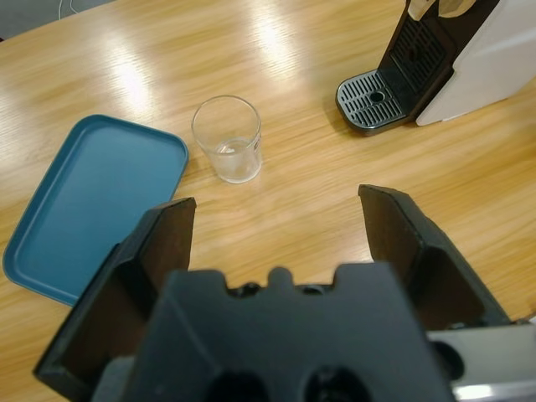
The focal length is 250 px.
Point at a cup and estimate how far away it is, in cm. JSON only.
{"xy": [226, 123], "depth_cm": 32.7}
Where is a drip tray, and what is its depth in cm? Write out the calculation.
Location: (367, 104)
Edges: (351, 78), (384, 129)
Size in pixels = sqrt((384 - 351)^2 + (129 - 78)^2) = 61 px
Real size: about 8.5 cm
Depth = focal length * real size / size in pixels = 250 * 8.5 / 61 = 34.8 cm
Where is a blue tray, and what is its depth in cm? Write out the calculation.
Location: (115, 167)
Edges: (46, 295), (142, 126)
Size in pixels = sqrt((142 - 46)^2 + (295 - 126)^2) = 194 px
Real size: about 24.3 cm
Depth = focal length * real size / size in pixels = 250 * 24.3 / 194 = 31.3 cm
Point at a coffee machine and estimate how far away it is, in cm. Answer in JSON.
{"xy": [458, 56], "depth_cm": 23.4}
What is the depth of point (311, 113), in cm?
36.0
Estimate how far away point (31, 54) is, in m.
0.387
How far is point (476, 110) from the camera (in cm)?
36.1
